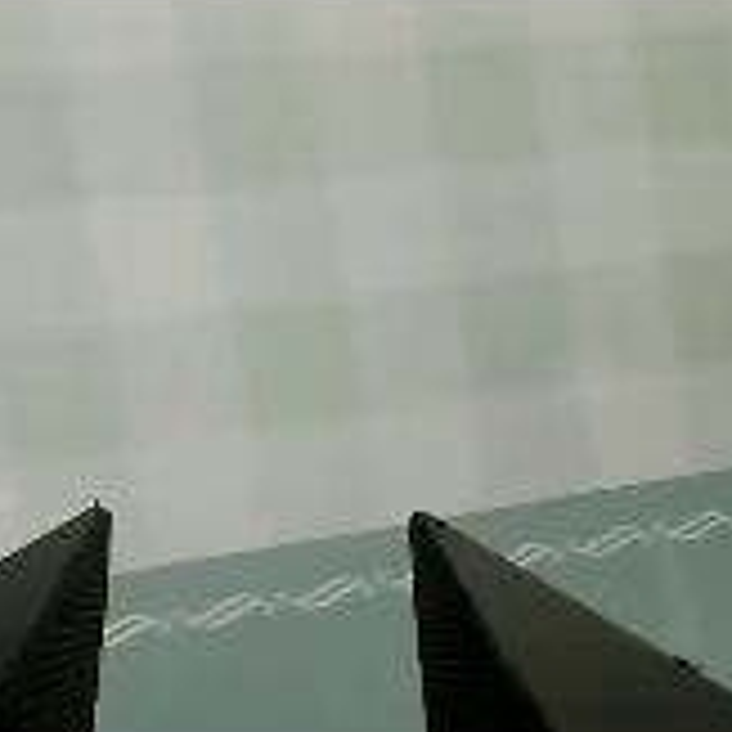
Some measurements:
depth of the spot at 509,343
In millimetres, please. The depth of the spot at 509,343 is 371 millimetres.
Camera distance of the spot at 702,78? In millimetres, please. The range from the camera to the spot at 702,78 is 391 millimetres.
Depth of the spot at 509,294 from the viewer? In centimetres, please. From the lens, the spot at 509,294 is about 37.0 centimetres away.
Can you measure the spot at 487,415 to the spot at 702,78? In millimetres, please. Between the spot at 487,415 and the spot at 702,78, the distance is 142 millimetres.
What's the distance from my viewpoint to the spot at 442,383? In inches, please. The camera is separated from the spot at 442,383 by 14.3 inches.
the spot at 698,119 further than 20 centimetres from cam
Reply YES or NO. YES
